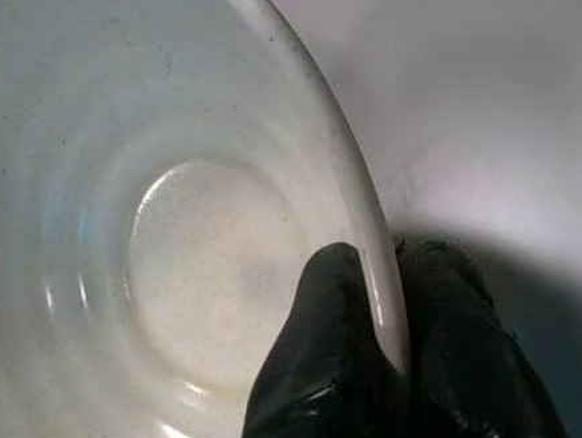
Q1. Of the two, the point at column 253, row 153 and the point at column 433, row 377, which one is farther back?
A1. The point at column 253, row 153 is the farther one.

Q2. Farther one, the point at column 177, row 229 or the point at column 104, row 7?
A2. It's the point at column 177, row 229.

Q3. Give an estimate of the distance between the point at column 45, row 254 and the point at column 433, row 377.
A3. Roughly 13 centimeters.

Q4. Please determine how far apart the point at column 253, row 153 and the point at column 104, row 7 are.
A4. Just about 4 centimeters.

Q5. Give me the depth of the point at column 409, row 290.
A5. Looks like 7 centimeters.

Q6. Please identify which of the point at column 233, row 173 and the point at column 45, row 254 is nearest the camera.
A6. The nearer one is the point at column 233, row 173.

